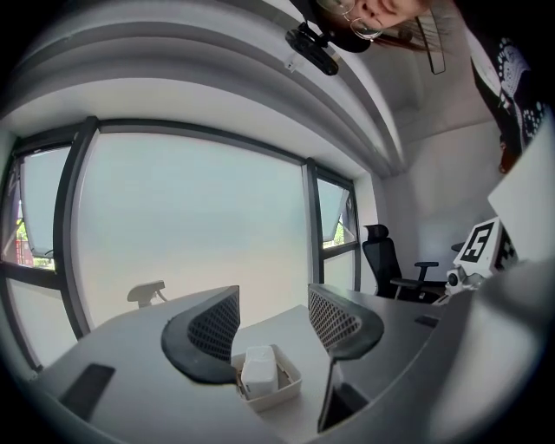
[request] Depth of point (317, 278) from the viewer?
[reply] Its depth is about 1.010m.
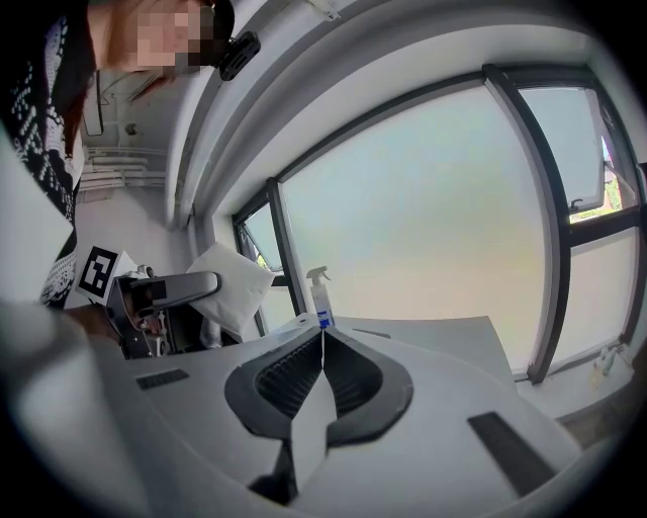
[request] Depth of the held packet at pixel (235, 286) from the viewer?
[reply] Its depth is about 0.162m.
